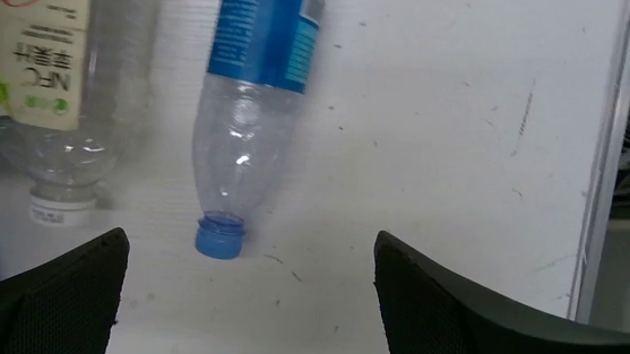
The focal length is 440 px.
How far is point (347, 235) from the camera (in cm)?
33.4
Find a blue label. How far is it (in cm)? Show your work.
Location: (272, 13)
Opposite edges: (220, 14), (315, 37)
Span in pixels = √((315 - 220)² + (37 - 14)²) = 98 px
True span ≈ 5.7 cm
Depth = focal length · true span / span in pixels = 440 · 5.7 / 98 = 25.6 cm
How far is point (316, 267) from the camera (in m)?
0.340
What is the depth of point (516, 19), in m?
0.300
